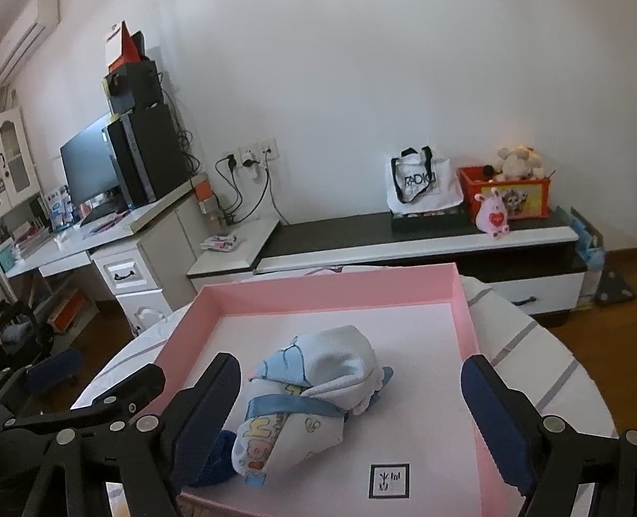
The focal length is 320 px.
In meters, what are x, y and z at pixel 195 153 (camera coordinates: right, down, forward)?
(-0.605, -0.515, 1.421)

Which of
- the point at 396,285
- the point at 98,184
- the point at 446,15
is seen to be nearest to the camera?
the point at 396,285

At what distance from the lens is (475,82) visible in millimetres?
1053

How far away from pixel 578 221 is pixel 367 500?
4.206 feet

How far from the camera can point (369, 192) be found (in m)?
1.390

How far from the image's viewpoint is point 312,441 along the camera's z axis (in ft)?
0.567

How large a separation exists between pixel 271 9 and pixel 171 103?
0.651 m

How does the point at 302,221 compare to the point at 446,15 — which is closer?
the point at 446,15

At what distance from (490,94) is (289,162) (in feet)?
3.052

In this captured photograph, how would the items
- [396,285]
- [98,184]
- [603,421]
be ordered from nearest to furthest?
[603,421] < [396,285] < [98,184]

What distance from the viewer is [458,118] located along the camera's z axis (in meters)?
1.145

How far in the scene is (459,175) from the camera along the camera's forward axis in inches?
46.33

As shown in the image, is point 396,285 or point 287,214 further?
point 287,214

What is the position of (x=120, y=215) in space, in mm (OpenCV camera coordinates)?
(-835, -190, 1150)

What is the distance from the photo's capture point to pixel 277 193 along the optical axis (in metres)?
1.466

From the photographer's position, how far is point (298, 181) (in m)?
1.421

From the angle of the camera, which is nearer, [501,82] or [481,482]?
[481,482]

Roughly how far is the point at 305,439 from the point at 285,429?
0.014 meters

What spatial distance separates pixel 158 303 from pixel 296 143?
0.870 meters

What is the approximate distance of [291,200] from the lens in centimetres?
147.3

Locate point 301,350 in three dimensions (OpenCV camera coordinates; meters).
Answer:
(-0.011, 0.057, 0.195)

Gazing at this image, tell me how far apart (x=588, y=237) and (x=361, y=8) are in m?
1.262

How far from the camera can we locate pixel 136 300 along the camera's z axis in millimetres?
1123
